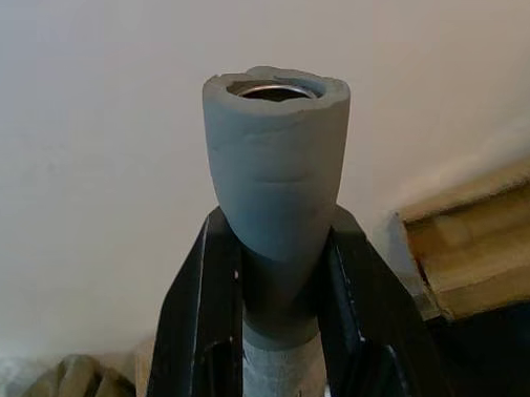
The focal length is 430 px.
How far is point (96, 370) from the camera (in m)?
0.76
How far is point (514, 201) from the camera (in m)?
0.55
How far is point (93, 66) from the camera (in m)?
0.45
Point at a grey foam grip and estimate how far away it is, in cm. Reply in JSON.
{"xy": [274, 151], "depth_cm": 6.5}
